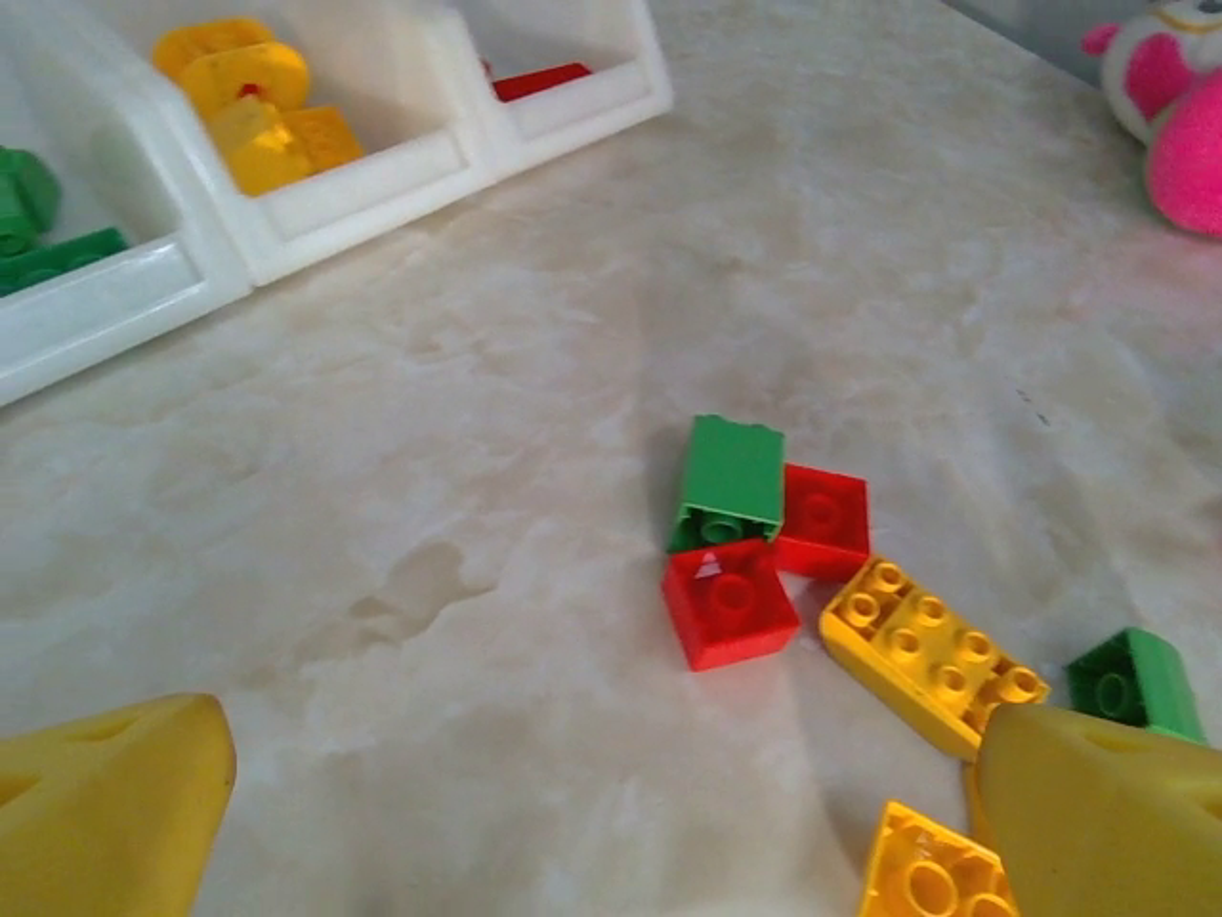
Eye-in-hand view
Is it wrong to say the red studded plastic brick seen at [732, 610] isn't to the left of the yellow brick seen at [936, 669]? yes
If I stand where the camera is, which way do I move my hand to go from the green brick seen at [732, 501] to the yellow brick seen at [936, 669], right or left? right
